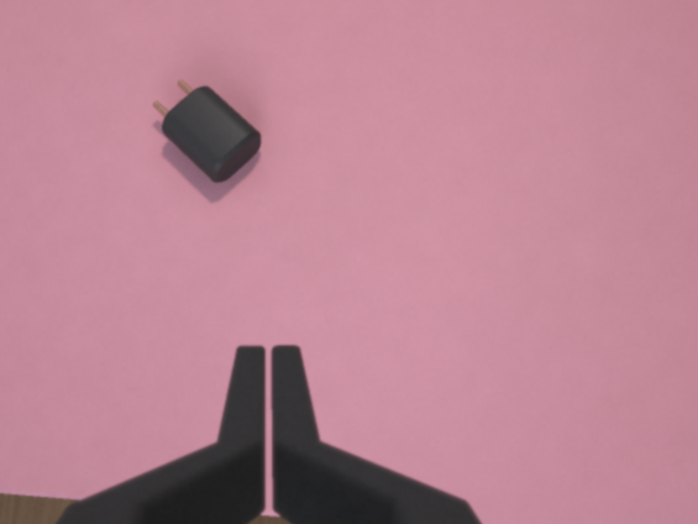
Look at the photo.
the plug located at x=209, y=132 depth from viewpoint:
0.392 m
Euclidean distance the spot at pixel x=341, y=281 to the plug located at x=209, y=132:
0.108 m
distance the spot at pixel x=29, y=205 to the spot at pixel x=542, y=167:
0.289 m
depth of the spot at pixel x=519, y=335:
0.378 m
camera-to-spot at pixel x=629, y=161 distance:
0.409 m
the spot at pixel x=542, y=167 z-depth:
0.408 m
